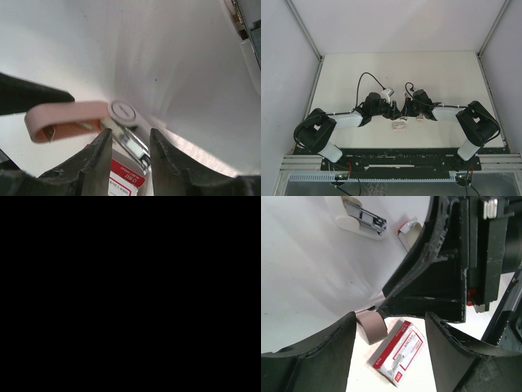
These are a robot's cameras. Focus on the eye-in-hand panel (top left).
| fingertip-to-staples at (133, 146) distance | 16 mm. |
